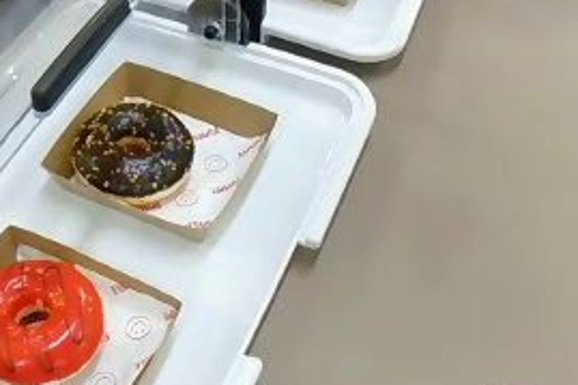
If this photo were flipped vertically, which side of the red donut @ (33, 328) would the chocolate donut @ (132, 151) appear on, right or left?
right

If you reflected this image in a mirror held along its side edge, would the reflection show the chocolate donut @ (132, 151) to the right or left of the red donut @ (33, 328)?
left

